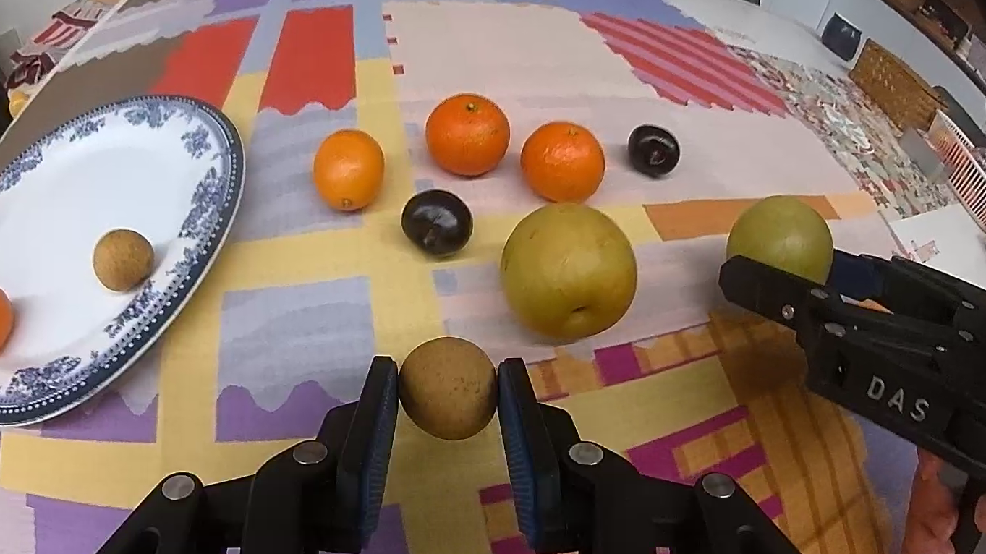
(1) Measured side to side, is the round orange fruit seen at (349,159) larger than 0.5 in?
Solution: yes
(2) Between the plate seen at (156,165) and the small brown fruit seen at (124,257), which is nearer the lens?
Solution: The small brown fruit.
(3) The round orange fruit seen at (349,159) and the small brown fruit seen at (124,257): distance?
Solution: Approximately 4.1 in.
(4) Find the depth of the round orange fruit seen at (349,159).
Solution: Approximately 7.0 in.
